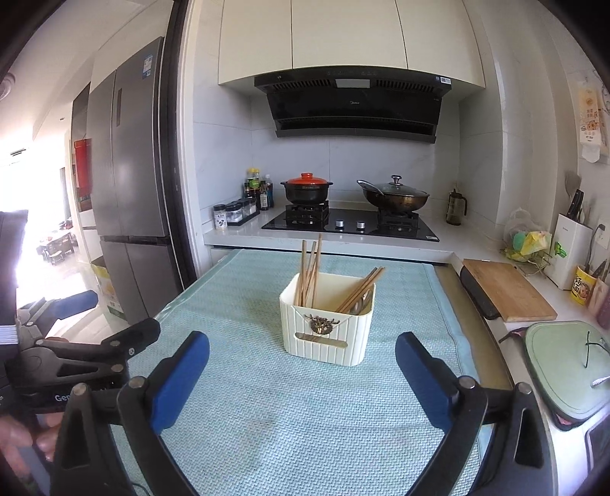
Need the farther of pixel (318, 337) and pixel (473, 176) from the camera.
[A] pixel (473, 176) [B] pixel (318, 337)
A
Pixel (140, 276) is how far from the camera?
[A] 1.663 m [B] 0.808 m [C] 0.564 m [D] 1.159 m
D
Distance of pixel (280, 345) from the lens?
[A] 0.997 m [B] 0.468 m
B
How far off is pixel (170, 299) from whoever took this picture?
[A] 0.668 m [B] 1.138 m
B
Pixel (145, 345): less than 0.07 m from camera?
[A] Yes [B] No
B
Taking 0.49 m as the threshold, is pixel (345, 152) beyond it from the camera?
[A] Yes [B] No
A
